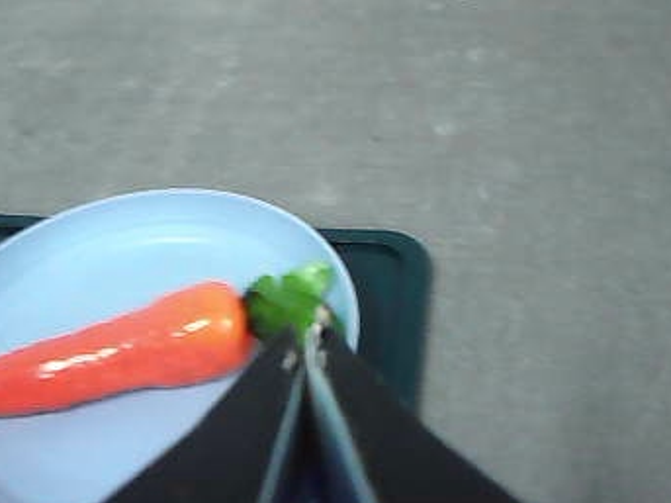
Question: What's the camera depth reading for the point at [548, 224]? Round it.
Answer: about 0.46 meters

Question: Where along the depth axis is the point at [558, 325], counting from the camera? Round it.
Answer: about 0.41 meters

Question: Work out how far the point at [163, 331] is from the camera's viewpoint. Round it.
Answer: about 0.37 meters

